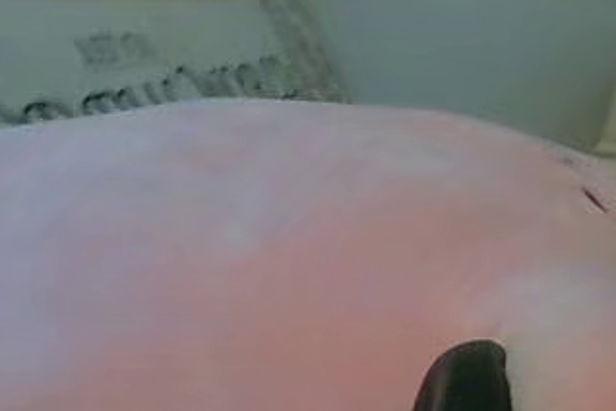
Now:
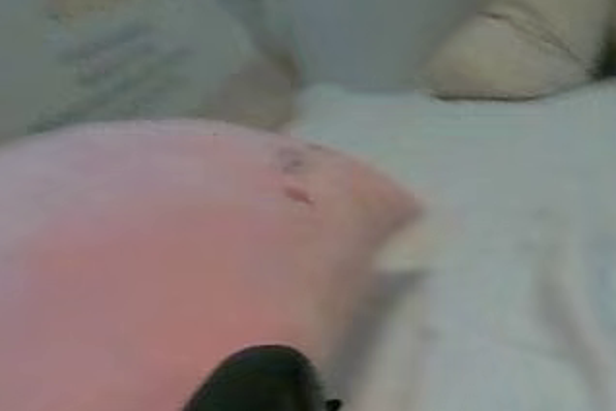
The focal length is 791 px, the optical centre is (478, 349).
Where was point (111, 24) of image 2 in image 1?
hidden
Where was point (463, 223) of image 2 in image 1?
out of view
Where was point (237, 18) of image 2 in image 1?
hidden
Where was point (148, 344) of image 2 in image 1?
out of view
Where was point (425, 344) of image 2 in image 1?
out of view
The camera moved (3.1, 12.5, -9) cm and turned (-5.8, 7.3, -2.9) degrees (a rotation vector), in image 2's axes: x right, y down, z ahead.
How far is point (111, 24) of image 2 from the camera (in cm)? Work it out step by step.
Same point in image 1: hidden, so can't triangulate
Depth ≈ 73.8 cm
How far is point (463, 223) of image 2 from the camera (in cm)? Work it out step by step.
Same point in image 1: out of view, so can't triangulate
Depth ≈ 68.7 cm
